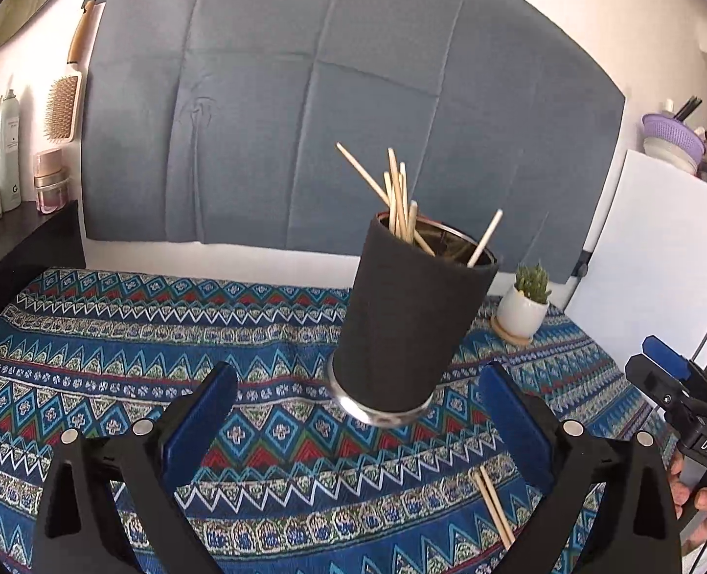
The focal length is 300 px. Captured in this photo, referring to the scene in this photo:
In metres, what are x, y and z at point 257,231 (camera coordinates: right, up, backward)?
(-0.155, 0.088, -0.463)

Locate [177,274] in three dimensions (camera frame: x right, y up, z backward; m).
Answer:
(-0.303, 0.020, -0.456)

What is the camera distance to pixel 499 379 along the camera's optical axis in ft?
0.311

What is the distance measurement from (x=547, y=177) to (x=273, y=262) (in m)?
0.598

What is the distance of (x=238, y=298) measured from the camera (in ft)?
1.178

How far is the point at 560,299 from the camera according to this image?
0.774 meters

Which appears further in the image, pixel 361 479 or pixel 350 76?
pixel 350 76

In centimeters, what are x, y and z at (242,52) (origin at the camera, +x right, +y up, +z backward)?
(-15.6, 32.6, -30.5)

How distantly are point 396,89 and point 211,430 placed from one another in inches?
18.63

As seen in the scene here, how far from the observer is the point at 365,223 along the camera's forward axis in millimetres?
499

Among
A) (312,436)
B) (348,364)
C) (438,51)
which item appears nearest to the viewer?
(312,436)

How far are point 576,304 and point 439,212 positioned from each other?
0.630 meters

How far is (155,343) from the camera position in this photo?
0.258m

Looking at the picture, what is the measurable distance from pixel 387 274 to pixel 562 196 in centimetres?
64.0

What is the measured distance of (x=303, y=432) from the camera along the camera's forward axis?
224 millimetres

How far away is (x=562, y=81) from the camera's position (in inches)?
16.20

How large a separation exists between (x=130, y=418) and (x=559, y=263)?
0.925m

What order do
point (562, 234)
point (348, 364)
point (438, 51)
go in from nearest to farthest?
point (348, 364) < point (438, 51) < point (562, 234)

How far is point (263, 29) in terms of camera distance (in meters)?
0.291

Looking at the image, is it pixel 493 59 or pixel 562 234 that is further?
pixel 562 234

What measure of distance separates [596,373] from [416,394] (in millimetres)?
408

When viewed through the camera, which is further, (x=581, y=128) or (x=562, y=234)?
(x=562, y=234)

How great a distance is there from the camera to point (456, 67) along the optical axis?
37.8cm
